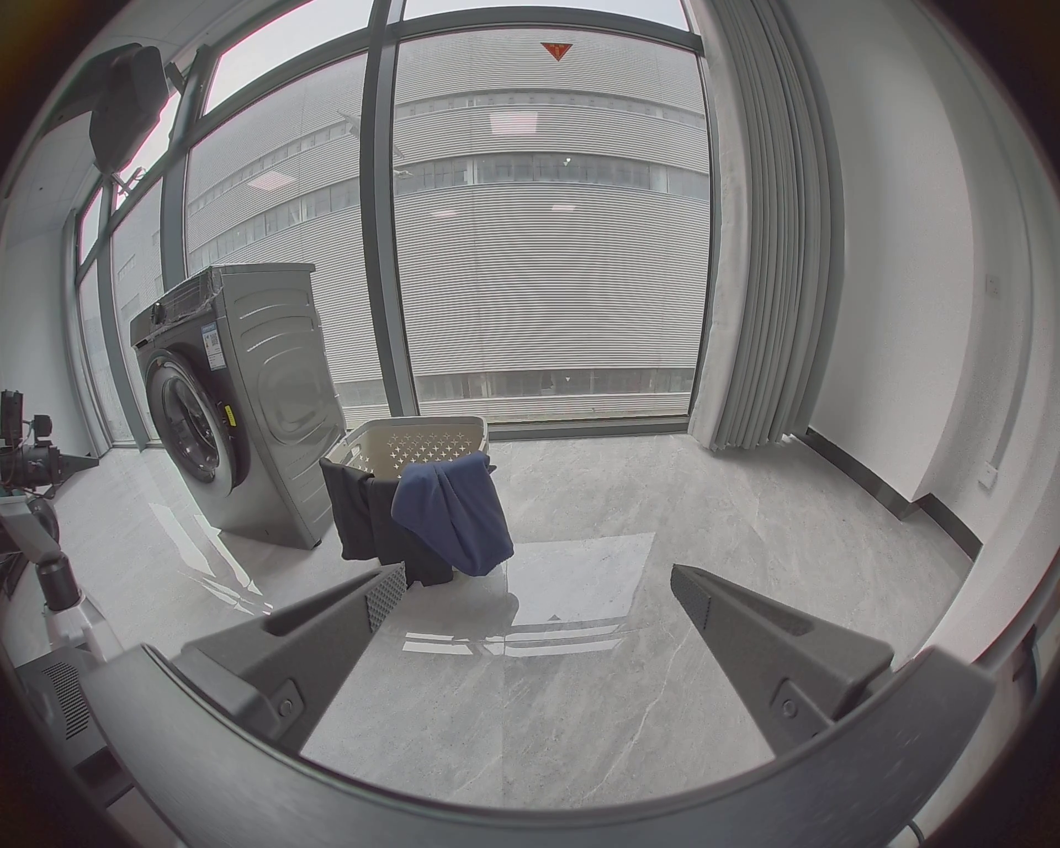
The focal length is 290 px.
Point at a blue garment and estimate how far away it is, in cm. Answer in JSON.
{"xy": [447, 502], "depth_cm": 52.9}
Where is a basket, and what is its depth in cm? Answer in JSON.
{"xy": [381, 446], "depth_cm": 79.1}
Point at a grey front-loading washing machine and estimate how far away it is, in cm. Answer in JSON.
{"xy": [274, 378], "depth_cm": 60.9}
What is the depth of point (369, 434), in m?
0.759
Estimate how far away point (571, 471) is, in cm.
113.1
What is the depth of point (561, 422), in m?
1.421
